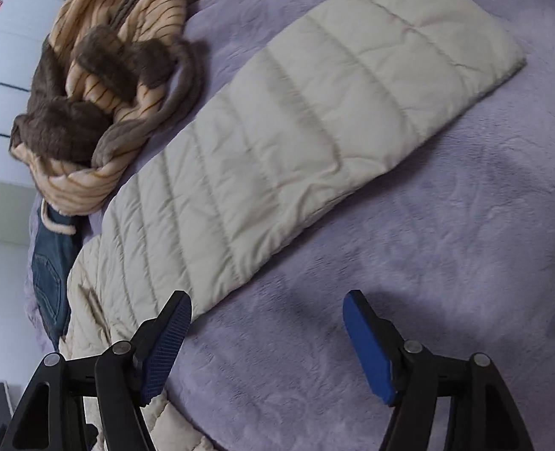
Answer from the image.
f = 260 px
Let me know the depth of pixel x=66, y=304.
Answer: roughly 0.402m
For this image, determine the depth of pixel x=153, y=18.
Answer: roughly 0.256m
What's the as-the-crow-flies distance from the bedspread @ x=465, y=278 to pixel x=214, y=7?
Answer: roughly 0.381m
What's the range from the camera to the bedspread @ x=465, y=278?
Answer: roughly 0.103m
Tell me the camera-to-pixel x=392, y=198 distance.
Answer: roughly 0.131m
